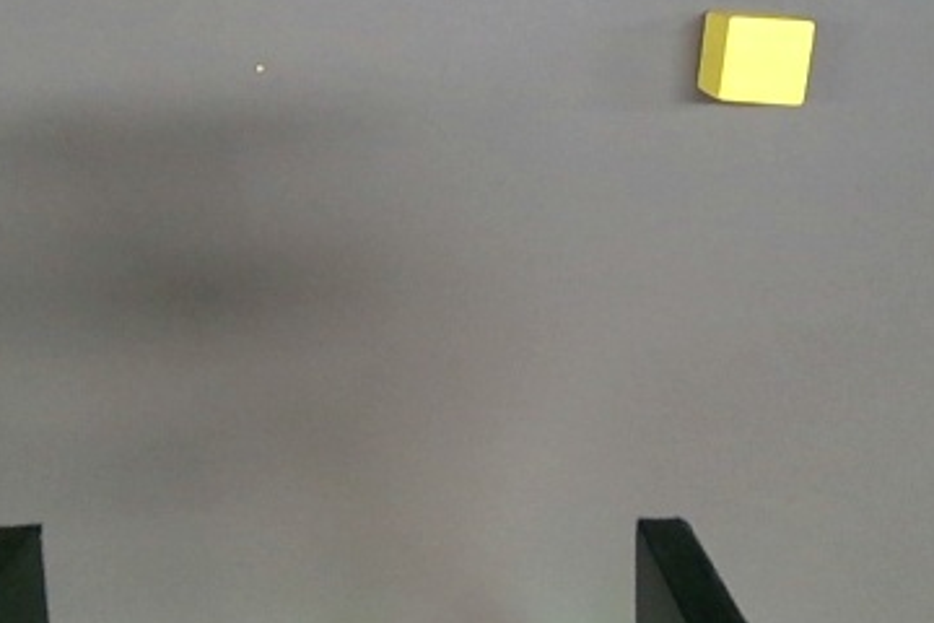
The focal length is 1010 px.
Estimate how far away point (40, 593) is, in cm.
15.9
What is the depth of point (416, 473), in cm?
68.8
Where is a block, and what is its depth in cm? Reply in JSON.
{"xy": [756, 55], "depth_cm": 57.4}
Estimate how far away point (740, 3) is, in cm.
61.2
